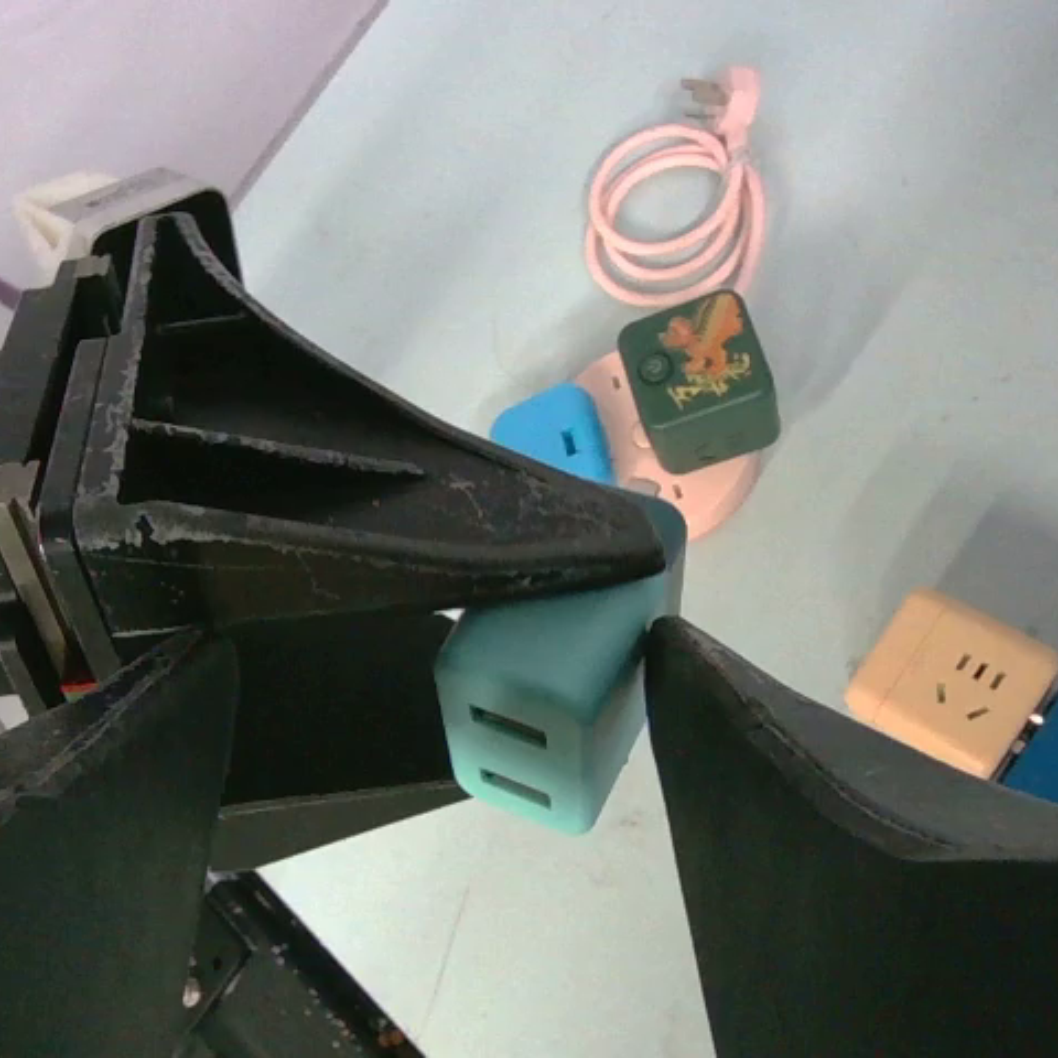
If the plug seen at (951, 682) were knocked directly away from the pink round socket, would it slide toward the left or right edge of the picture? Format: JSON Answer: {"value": "right"}
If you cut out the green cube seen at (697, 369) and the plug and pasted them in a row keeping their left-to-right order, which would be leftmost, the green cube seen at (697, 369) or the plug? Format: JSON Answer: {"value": "the green cube"}
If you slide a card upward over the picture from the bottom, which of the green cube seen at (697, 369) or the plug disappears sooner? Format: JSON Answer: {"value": "the plug"}
